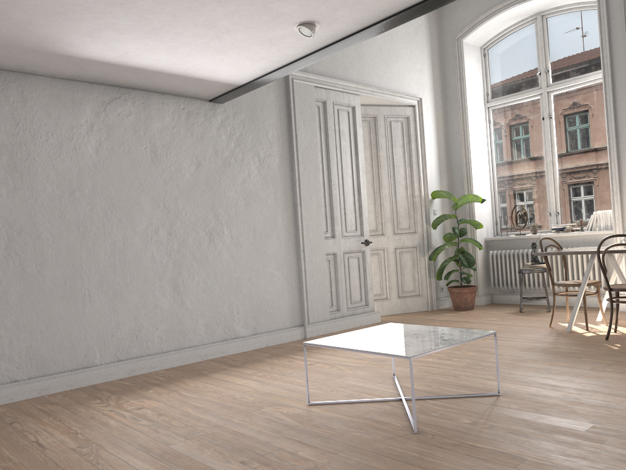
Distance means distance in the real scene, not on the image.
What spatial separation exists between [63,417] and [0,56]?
251 cm

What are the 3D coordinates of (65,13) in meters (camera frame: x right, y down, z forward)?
(-1.46, -1.34, 3.21)

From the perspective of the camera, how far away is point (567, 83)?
7056 mm

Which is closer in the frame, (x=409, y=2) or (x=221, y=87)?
(x=409, y=2)

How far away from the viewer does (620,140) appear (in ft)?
20.3

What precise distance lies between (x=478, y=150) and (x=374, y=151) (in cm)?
164

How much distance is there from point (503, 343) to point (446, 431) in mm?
2380

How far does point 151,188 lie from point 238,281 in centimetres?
124

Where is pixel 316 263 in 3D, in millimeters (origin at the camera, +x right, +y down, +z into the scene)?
(38, 266, 6072)

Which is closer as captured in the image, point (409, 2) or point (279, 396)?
point (409, 2)

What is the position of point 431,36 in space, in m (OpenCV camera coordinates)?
(1.70, -2.91, 7.78)

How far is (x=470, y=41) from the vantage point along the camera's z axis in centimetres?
772

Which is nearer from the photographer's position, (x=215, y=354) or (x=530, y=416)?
(x=530, y=416)

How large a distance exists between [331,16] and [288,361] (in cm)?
281

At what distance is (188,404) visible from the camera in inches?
141

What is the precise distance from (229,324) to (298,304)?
89 centimetres

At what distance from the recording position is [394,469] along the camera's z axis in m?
2.36

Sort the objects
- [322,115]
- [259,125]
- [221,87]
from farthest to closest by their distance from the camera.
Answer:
[322,115] → [259,125] → [221,87]

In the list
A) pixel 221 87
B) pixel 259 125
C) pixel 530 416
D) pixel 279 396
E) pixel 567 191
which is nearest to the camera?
pixel 530 416

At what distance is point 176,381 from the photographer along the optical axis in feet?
14.0

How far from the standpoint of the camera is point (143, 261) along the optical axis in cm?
472

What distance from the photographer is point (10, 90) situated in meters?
4.09

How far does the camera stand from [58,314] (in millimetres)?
4238
